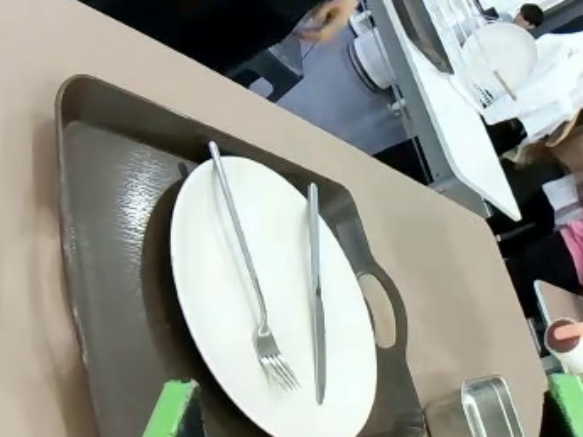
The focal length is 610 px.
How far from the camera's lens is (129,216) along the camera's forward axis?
0.420 metres

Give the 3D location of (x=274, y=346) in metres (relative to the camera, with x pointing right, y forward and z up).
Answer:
(-0.014, 0.464, -0.098)

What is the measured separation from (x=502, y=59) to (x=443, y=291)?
1.798 meters

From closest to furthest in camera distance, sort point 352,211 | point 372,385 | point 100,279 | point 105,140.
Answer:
point 100,279
point 105,140
point 372,385
point 352,211

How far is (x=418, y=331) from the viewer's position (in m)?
0.740

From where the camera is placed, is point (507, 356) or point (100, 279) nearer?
point (100, 279)

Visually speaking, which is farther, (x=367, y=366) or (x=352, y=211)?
(x=352, y=211)

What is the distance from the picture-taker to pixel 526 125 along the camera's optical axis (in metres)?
2.510

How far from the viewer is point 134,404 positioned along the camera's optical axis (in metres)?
0.351

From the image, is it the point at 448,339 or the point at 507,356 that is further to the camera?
the point at 507,356

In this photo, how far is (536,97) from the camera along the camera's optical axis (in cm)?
241.7

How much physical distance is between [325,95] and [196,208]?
2516 millimetres

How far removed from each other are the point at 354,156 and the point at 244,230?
0.343 metres

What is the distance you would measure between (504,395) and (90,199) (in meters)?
0.598

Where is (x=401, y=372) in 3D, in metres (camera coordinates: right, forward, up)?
(0.111, 0.612, -0.159)

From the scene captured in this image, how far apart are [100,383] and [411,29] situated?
136.0 cm

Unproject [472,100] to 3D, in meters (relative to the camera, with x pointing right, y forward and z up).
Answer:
(0.563, 1.849, 0.375)

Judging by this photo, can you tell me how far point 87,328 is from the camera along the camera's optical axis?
34.8 cm

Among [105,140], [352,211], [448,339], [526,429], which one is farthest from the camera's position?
[526,429]

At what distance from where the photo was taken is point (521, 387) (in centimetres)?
99.9

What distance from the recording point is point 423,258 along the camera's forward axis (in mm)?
866

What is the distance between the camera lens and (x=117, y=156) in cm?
43.5

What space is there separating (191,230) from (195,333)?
8.4cm
